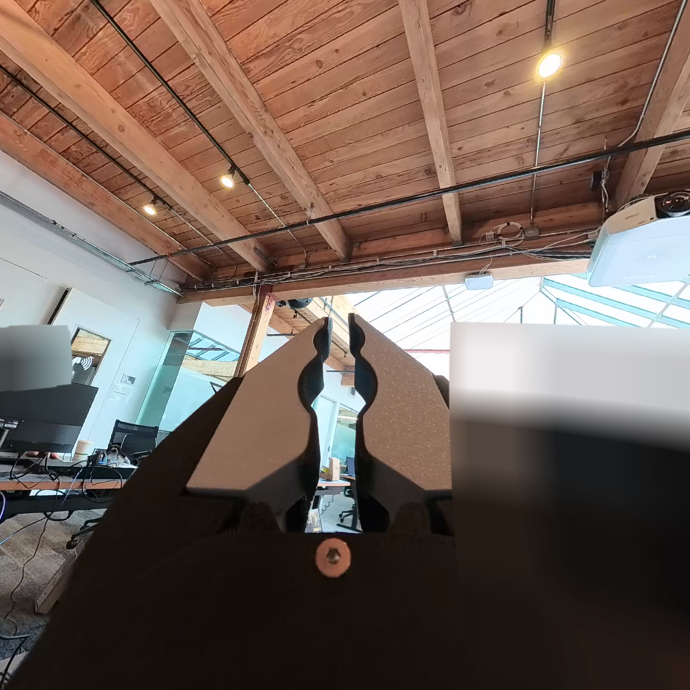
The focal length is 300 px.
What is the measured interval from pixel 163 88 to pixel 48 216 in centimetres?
218.0

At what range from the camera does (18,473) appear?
1294 millimetres

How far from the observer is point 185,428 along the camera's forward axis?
0.078m

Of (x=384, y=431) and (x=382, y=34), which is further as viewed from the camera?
(x=382, y=34)

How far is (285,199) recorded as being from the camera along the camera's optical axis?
3195mm

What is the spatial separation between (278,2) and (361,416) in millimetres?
2654

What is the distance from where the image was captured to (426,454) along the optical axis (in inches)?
2.80

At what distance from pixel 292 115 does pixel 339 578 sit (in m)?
2.968

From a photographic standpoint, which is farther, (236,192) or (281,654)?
(236,192)

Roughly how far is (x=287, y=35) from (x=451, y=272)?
2.148 metres

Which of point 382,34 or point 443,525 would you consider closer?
point 443,525

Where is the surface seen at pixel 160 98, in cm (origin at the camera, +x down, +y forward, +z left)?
(-197.5, 242.5, 147.0)

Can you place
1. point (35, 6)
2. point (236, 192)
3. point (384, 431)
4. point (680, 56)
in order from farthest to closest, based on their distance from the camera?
point (236, 192) → point (35, 6) → point (680, 56) → point (384, 431)

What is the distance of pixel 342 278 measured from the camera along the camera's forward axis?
140.92 inches

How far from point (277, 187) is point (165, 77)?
110.9 cm

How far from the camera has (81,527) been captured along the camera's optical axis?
9.158 feet

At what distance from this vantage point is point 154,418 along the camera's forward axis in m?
4.306

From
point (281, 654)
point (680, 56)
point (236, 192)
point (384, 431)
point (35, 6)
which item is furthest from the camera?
point (236, 192)

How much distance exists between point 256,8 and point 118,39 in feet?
3.567

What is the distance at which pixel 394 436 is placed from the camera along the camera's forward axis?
0.249 ft

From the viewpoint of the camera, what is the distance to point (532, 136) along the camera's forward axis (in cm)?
220.3

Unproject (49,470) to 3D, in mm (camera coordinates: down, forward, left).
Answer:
(577, 1396, 1364)

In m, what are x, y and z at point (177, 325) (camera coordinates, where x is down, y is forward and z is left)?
(-0.315, 4.803, 2.651)
